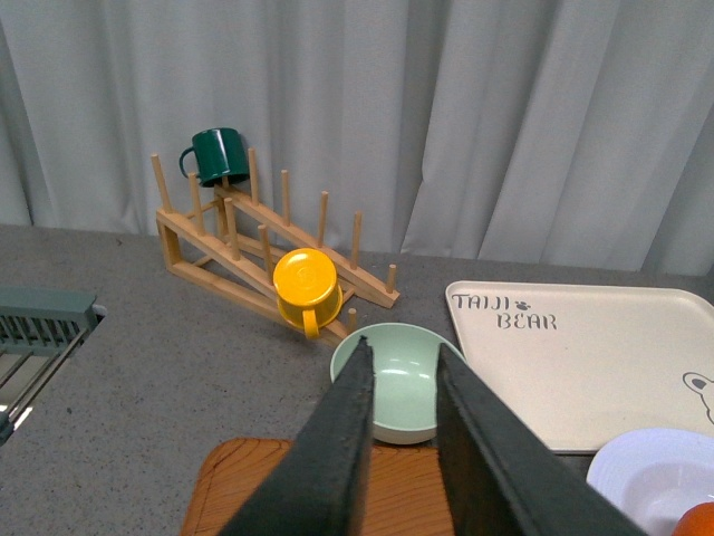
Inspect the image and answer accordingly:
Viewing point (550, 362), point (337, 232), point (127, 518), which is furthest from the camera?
point (337, 232)

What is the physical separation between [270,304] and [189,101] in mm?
307

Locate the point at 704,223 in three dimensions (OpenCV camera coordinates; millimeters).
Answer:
(543, -79, 688)

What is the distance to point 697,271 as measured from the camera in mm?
734

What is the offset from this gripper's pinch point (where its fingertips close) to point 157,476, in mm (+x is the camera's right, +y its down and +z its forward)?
(-183, 157, 282)

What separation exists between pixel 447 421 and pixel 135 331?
0.538 metres

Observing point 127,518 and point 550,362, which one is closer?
point 127,518

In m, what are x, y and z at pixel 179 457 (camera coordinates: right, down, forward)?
(-0.161, 0.165, 0.400)

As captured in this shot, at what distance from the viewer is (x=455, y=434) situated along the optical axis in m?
0.084

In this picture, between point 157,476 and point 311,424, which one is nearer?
point 311,424

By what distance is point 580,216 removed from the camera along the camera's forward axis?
2.228 feet

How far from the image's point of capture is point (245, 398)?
463mm

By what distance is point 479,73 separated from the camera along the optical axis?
0.561 m

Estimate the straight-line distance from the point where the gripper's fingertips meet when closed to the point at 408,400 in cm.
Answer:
38.2

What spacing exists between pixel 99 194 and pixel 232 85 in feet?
0.929

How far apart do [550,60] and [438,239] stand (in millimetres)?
289

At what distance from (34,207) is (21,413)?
40.9 cm

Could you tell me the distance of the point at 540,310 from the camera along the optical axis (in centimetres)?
62.1

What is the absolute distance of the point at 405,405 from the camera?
0.458 m

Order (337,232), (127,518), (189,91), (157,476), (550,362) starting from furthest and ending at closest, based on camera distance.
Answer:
(337,232), (189,91), (550,362), (157,476), (127,518)

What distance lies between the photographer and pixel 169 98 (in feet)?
2.009

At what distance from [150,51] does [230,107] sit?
0.389ft

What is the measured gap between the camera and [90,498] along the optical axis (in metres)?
0.365

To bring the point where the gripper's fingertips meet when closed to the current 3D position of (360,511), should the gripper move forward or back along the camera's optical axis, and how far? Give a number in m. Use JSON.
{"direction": "back", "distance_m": 0.018}

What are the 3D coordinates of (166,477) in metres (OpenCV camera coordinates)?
(-0.165, 0.176, 0.383)

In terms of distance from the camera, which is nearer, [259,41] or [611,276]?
[259,41]

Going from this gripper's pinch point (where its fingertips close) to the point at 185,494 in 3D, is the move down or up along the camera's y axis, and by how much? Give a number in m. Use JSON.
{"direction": "down", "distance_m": 0.166}
